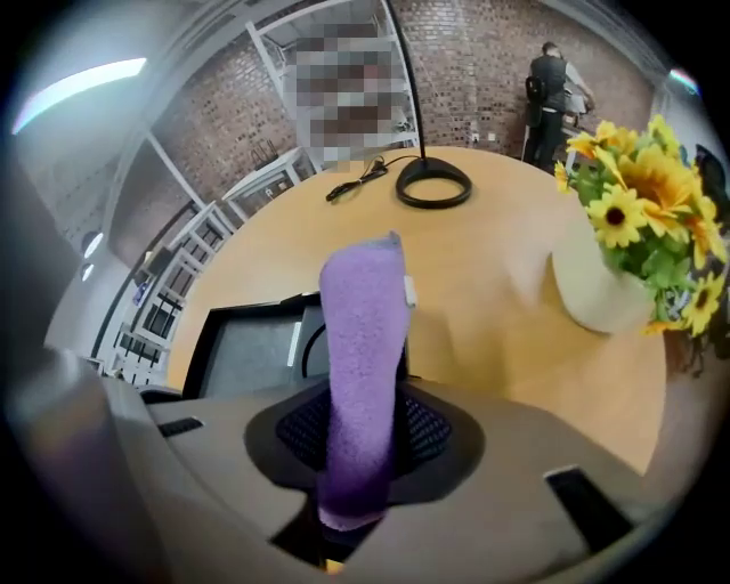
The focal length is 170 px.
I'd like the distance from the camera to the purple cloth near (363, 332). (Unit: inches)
~3 in
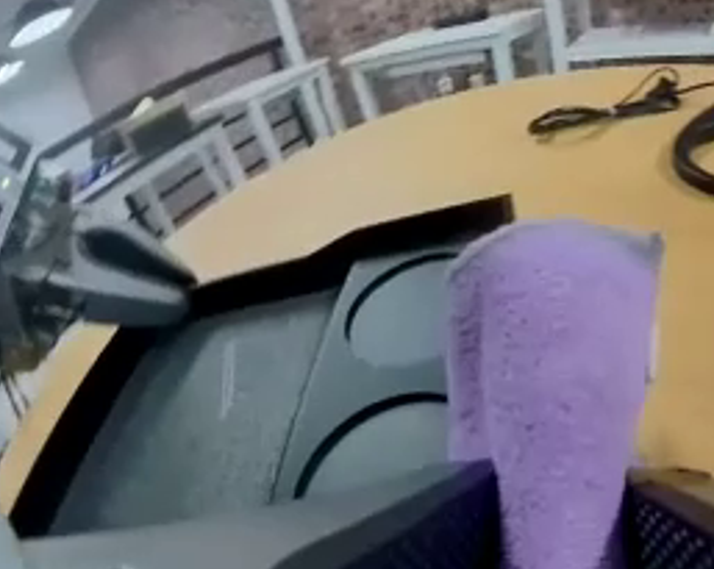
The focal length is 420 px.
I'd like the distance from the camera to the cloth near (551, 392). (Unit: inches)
~3 in
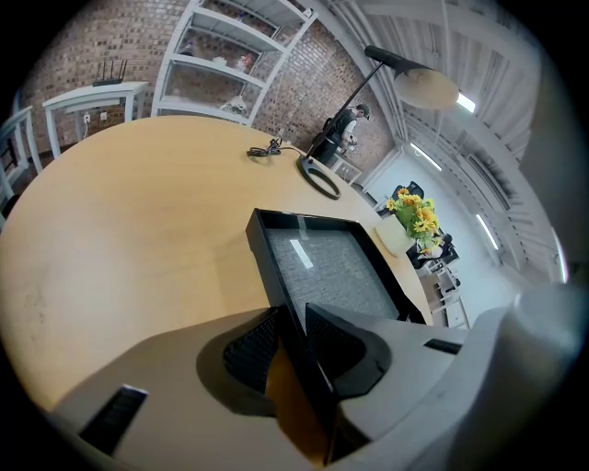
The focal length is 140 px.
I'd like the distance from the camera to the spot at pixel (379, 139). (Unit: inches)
~132 in
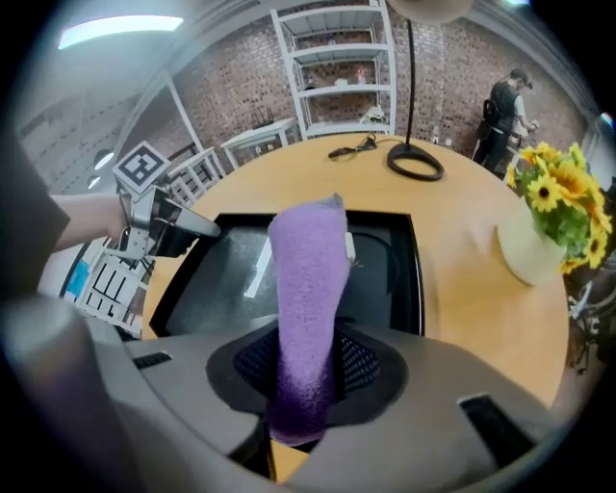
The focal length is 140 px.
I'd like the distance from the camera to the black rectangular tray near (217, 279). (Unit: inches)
~7 in
